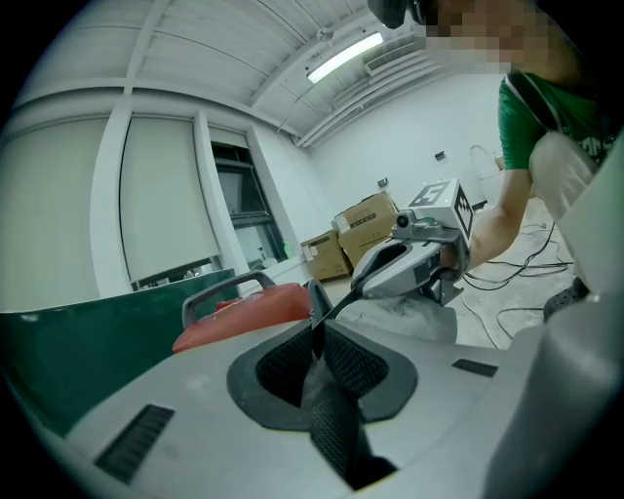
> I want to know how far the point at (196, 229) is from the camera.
The camera is 108cm from the point at (196, 229).
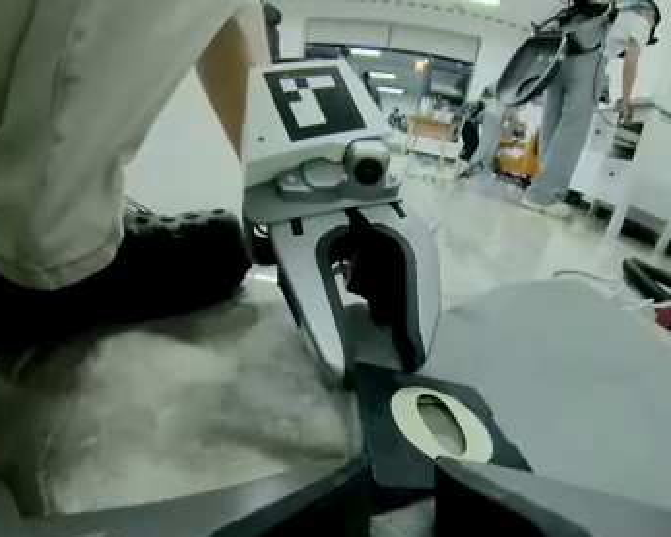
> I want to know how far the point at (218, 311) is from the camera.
The camera is 27cm from the point at (218, 311).
